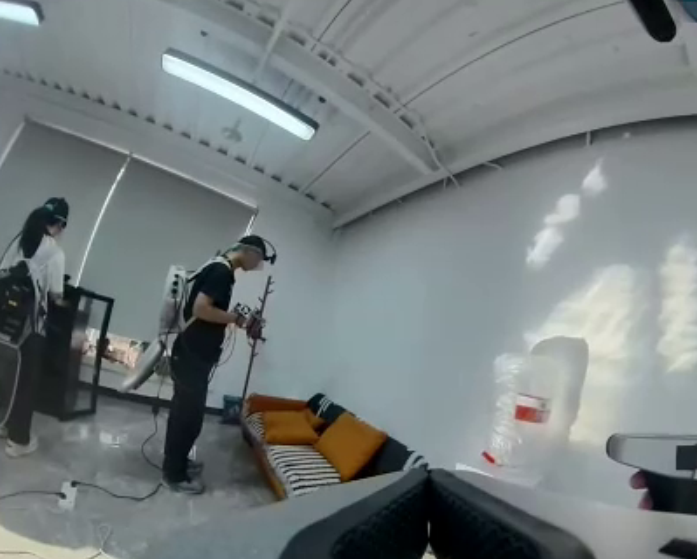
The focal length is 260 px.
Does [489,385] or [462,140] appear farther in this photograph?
[462,140]

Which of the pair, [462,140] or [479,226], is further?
[462,140]

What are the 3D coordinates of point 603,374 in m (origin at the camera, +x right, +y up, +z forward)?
(1.022, -0.348, 0.691)

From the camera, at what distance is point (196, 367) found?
5.164ft

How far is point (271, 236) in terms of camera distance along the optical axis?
3548 mm

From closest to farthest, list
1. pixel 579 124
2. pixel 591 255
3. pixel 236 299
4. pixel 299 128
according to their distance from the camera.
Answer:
pixel 591 255 < pixel 579 124 < pixel 299 128 < pixel 236 299

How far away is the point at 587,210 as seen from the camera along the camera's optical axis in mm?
1032

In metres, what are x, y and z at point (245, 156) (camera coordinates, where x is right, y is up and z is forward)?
(-1.256, 1.473, 3.180)

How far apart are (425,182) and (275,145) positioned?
1647 millimetres

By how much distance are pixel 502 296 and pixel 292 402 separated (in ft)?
7.175

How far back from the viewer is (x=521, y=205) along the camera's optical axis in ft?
4.712

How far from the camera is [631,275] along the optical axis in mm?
738

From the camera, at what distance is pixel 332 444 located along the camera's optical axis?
165.1 cm

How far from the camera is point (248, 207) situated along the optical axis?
354.4 centimetres

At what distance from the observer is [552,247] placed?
3.747ft

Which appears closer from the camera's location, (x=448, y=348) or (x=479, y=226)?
(x=448, y=348)

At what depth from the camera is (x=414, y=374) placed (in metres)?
1.641

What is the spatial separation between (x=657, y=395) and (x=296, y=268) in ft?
12.034

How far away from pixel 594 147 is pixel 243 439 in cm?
381.3

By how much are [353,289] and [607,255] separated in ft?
7.628

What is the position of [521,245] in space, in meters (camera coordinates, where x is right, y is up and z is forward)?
(0.975, 0.241, 1.324)

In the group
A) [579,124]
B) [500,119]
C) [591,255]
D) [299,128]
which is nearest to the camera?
[591,255]

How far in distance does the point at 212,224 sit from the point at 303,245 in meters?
1.168
